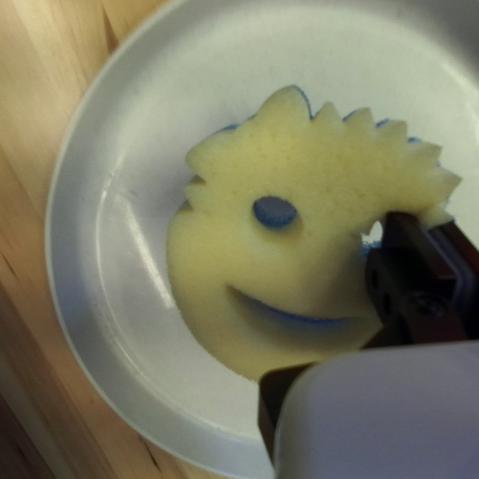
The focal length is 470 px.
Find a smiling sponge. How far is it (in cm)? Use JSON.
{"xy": [304, 176], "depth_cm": 14.4}
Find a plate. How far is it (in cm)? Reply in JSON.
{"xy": [437, 61], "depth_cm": 21.0}
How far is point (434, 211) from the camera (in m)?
0.141
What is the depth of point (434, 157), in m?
0.138
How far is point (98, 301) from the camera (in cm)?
24.3
